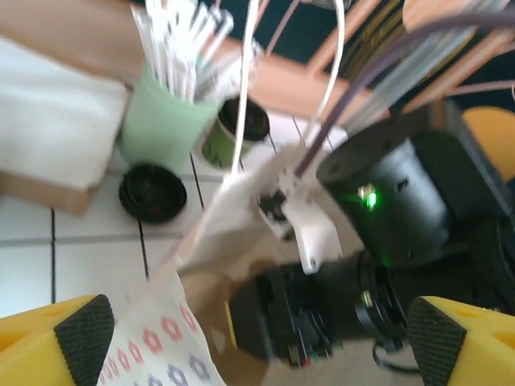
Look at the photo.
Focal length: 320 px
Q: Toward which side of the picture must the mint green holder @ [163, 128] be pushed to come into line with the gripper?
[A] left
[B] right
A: [B] right
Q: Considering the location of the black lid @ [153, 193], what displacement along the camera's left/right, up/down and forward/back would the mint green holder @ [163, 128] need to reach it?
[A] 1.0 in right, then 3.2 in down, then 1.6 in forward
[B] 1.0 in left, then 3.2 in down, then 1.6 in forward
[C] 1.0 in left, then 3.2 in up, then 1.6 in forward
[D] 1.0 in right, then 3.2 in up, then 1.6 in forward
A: [B] 1.0 in left, then 3.2 in down, then 1.6 in forward
